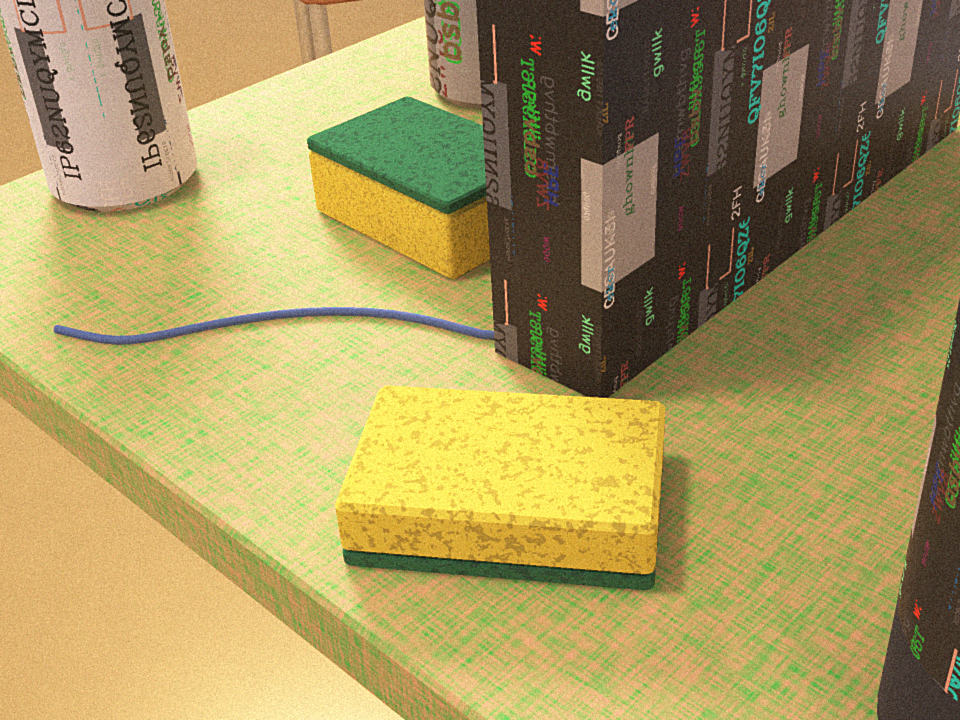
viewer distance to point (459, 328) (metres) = 0.493
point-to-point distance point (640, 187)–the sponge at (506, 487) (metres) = 0.116
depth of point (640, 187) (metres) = 0.418
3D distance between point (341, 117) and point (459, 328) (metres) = 0.228
